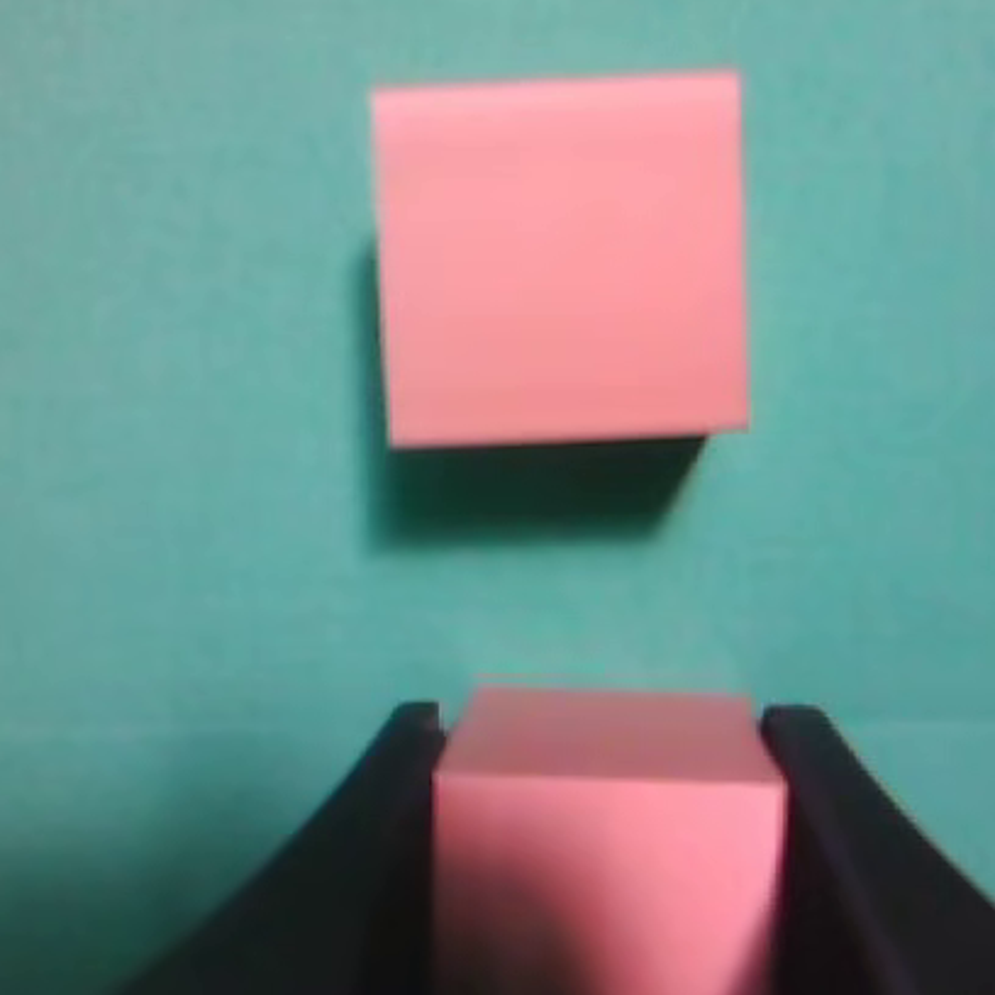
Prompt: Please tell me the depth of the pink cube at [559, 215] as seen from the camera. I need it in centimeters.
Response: Estimated at 10.0 centimeters.

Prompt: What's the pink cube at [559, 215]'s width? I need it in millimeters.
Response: roughly 30 millimeters

